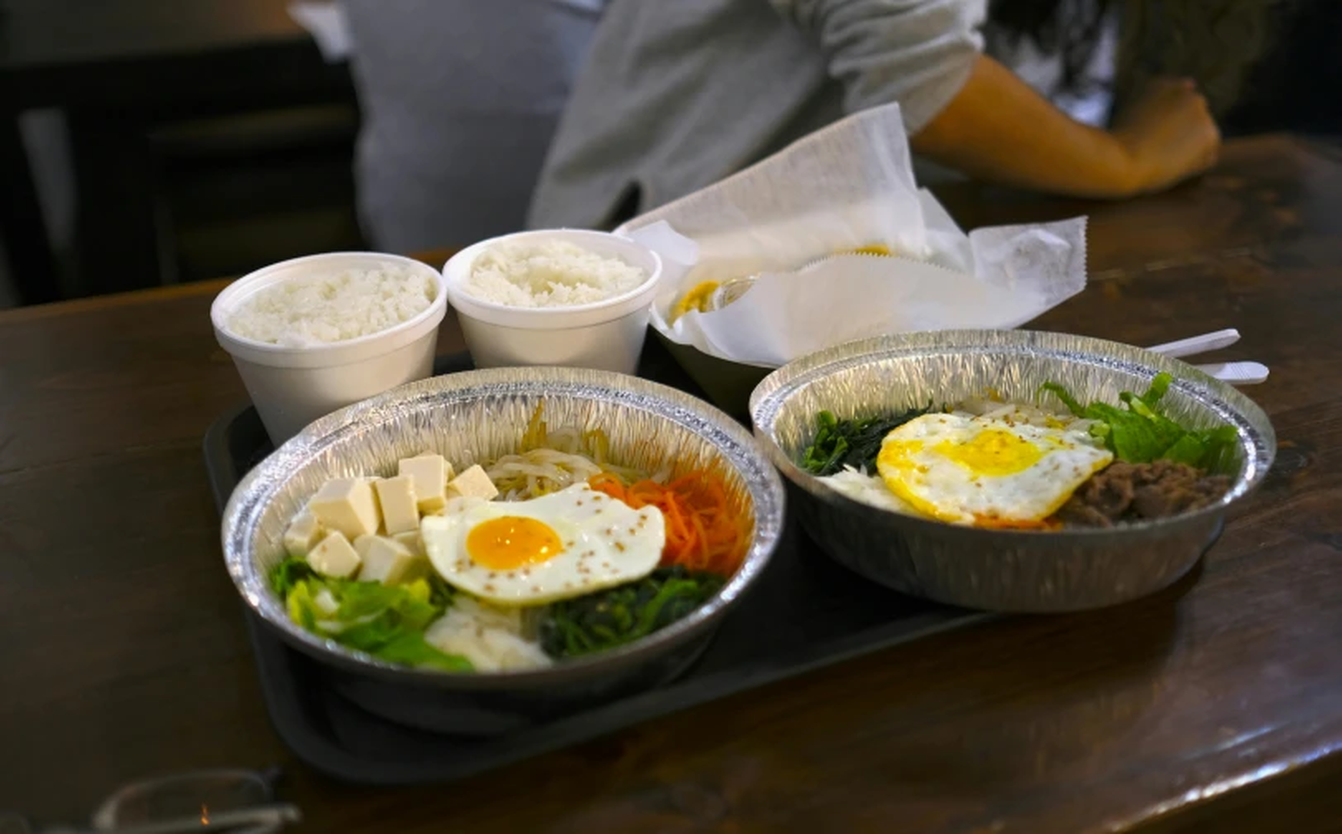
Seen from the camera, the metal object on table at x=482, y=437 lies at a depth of 69.3cm.
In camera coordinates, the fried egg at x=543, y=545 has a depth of 61.1cm.
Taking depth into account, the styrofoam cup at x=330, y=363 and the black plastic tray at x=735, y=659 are 22.9cm apart.
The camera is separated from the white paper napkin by 86.5cm.
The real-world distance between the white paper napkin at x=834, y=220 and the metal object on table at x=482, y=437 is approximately 27.8cm.
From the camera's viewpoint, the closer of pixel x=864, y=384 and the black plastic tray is the black plastic tray.
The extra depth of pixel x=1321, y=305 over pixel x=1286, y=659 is 29.0cm.
